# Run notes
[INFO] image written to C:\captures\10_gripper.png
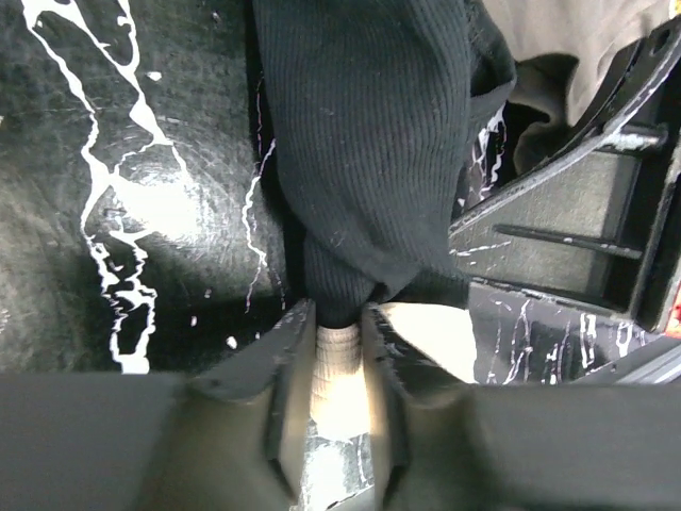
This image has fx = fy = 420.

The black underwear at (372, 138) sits 114 mm from the camera.
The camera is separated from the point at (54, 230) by 106 mm.
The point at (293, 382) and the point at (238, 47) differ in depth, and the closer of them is the point at (293, 382).
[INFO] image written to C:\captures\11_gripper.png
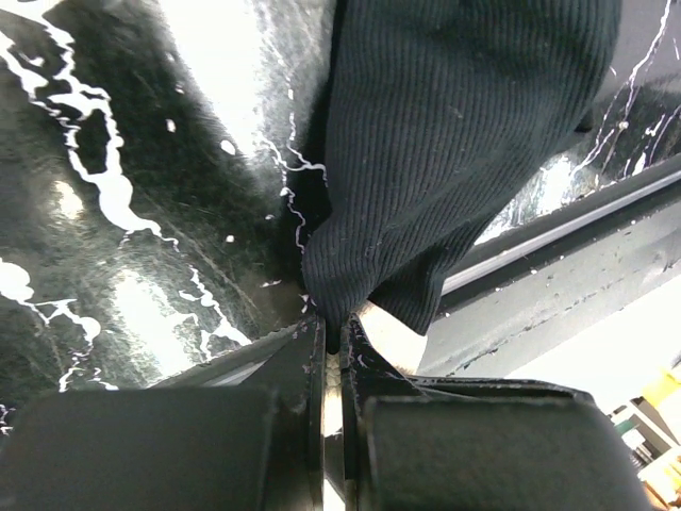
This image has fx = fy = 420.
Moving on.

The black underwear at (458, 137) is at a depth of 118 mm.
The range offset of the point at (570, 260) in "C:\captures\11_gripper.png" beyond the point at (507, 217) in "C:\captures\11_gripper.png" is 56 mm.
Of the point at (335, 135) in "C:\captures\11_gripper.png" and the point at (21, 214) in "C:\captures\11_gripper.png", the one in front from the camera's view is the point at (21, 214) in "C:\captures\11_gripper.png".
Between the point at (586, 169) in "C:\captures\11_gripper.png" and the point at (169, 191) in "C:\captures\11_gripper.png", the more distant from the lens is the point at (586, 169) in "C:\captures\11_gripper.png".
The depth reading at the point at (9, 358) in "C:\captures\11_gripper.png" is 118 mm.
